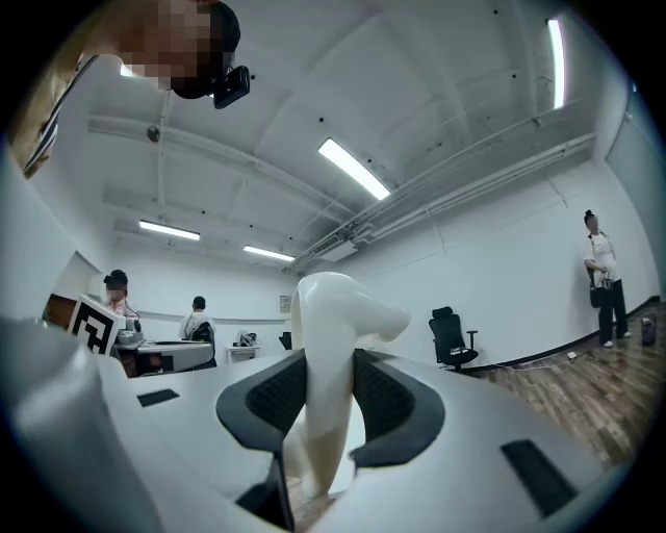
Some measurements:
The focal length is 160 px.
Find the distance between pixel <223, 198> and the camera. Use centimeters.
242.6 centimeters
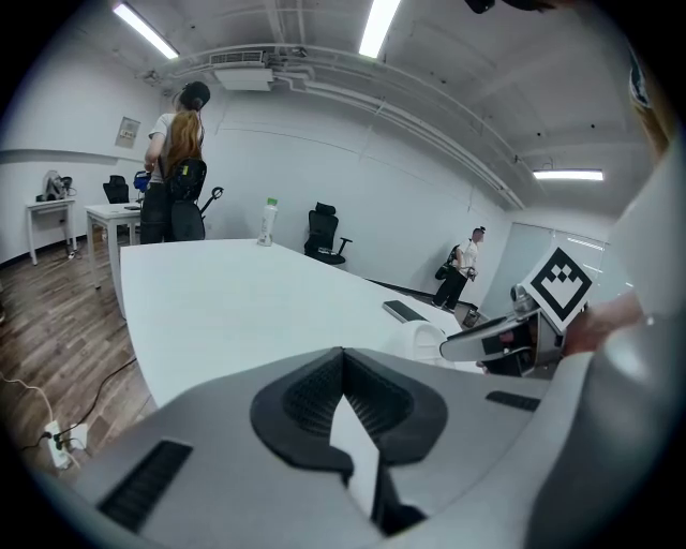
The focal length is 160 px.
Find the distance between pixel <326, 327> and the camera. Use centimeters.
27.3 centimeters
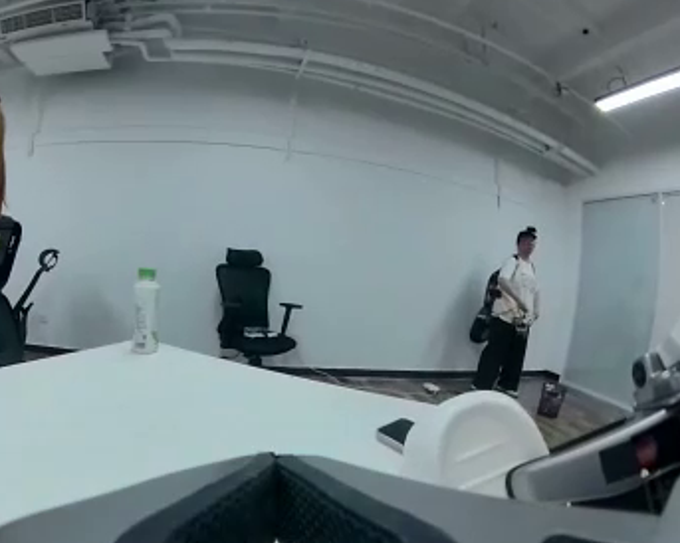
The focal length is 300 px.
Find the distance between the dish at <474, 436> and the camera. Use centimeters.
18.0 centimeters
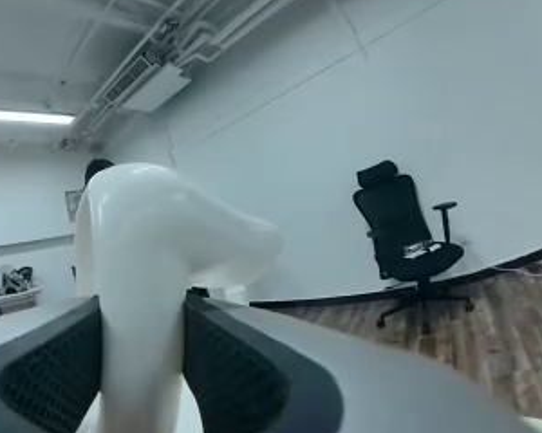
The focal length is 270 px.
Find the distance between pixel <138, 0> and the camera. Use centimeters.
203.9 centimeters
